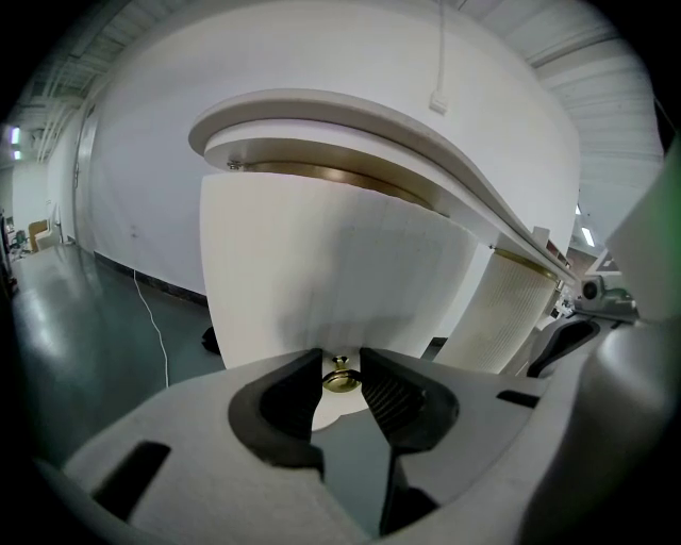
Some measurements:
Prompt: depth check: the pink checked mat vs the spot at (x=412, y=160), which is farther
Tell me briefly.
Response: This photo doesn't show any pink checked mat.

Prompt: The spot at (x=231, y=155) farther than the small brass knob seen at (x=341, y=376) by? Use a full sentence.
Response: Compared with the small brass knob seen at (x=341, y=376), the spot at (x=231, y=155) is farther from the lens by 3.5 centimeters.

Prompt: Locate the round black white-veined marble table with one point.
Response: I can't spot any round black white-veined marble table.

